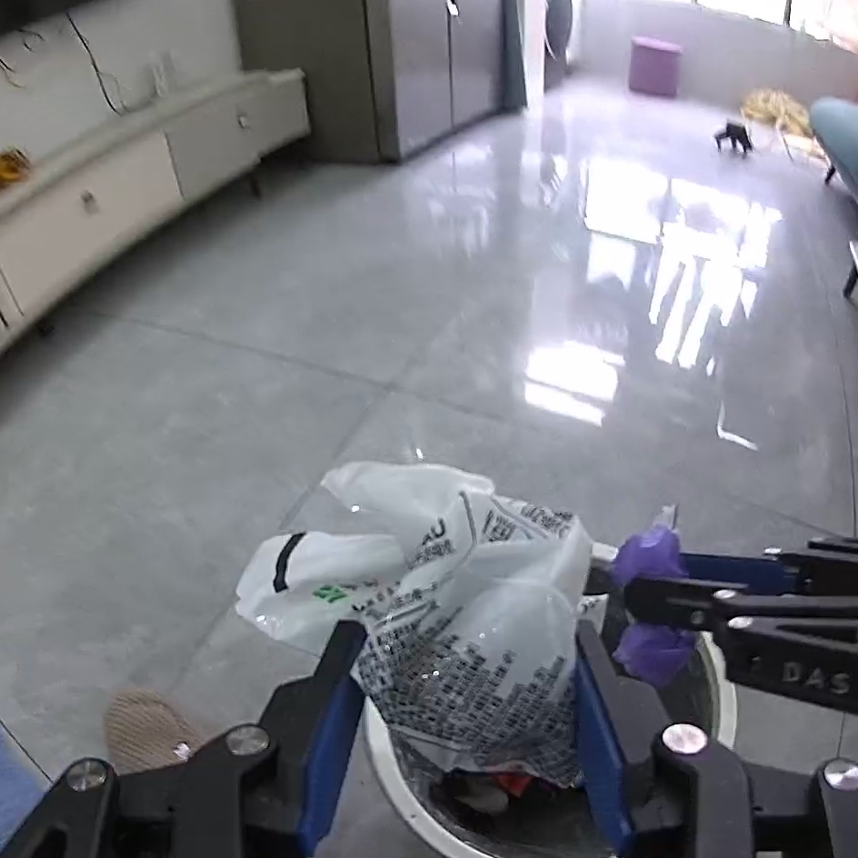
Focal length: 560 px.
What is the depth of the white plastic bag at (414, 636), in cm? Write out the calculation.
Physical size: about 6.5 cm
Endpoints: (401, 737), (436, 466)
Apparent size = sqrt((436 - 401)^2 + (737 - 466)^2) = 273 px
Depth = focal length * physical size / apparent size = 560 * 6.5 / 273 = 13.3 cm
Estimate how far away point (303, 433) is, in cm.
85.4
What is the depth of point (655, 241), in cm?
126.7
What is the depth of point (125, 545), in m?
0.726
